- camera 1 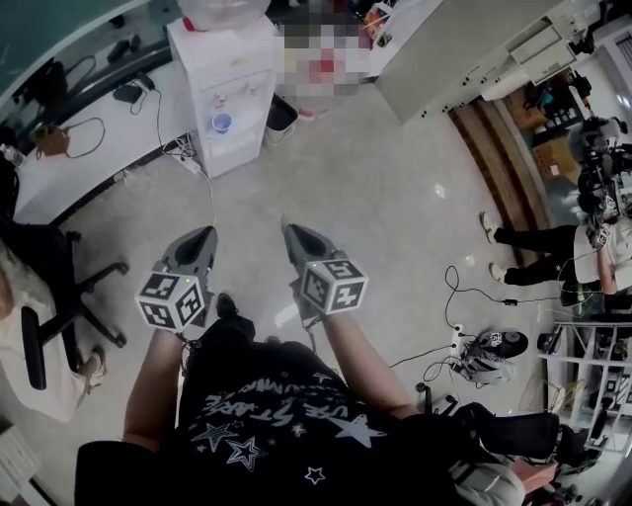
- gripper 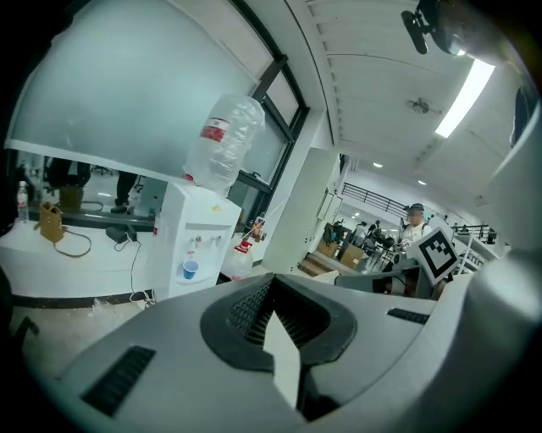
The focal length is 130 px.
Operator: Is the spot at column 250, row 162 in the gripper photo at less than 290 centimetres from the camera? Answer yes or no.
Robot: yes
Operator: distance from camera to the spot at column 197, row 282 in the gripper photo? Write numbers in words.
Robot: fifty-six centimetres
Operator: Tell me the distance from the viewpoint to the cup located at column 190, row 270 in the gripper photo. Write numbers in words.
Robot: fifty centimetres
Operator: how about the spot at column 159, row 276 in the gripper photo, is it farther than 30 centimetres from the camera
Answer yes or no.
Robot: yes
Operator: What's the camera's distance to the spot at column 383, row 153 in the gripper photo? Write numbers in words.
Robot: two hundred twenty centimetres
